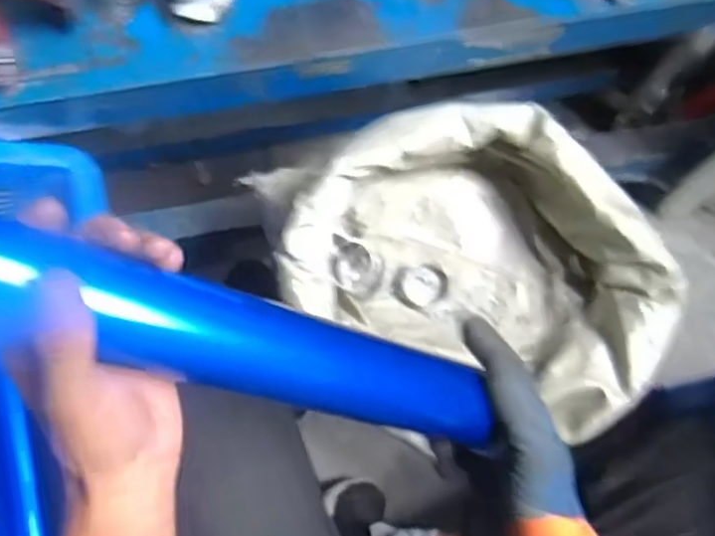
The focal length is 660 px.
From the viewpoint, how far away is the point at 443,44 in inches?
25.31

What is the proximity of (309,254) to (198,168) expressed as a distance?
0.536 metres

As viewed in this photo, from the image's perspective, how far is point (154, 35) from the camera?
1.961ft

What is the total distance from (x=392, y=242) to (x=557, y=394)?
24.8 cm

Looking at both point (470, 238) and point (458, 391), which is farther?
point (470, 238)

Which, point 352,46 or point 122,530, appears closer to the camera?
point 122,530

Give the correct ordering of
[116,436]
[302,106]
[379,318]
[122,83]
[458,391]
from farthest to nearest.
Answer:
[302,106] → [379,318] → [122,83] → [458,391] → [116,436]

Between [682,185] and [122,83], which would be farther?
[682,185]

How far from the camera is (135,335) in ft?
0.991

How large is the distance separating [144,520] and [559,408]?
0.462 meters

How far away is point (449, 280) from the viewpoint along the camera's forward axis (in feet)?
2.499

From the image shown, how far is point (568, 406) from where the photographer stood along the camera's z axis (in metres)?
0.651

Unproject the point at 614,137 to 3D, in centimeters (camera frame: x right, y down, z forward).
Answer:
(42.8, -21.7, 111.1)

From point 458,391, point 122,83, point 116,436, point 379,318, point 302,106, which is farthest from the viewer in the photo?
point 302,106

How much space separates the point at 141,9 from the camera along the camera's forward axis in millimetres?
596

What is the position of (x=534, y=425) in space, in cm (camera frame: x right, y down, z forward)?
(10.8, 9.6, 40.1)

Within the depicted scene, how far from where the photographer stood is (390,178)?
2.433 ft

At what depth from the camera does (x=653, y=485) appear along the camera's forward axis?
612 mm

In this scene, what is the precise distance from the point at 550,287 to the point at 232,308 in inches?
18.54

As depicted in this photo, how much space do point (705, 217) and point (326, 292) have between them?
694 mm

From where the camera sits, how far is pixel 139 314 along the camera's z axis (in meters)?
0.332

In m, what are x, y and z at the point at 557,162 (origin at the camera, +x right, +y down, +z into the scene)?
(0.204, -0.107, 0.677)

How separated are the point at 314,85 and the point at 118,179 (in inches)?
22.08
